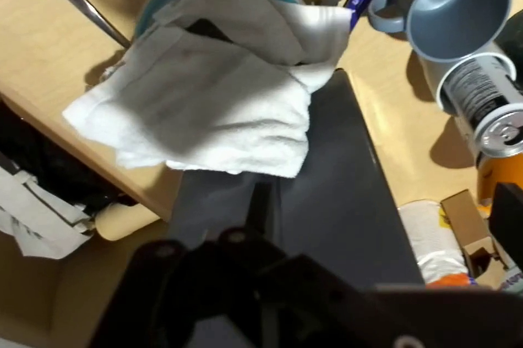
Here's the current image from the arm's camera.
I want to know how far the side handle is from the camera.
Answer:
Approx. 35.6 cm
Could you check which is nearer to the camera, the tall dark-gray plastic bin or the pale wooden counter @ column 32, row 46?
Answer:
The tall dark-gray plastic bin
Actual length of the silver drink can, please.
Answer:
Approx. 9.8 cm
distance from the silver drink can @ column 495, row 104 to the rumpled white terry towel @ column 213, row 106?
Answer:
Approx. 24.4 cm
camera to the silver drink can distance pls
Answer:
Approx. 35.2 cm
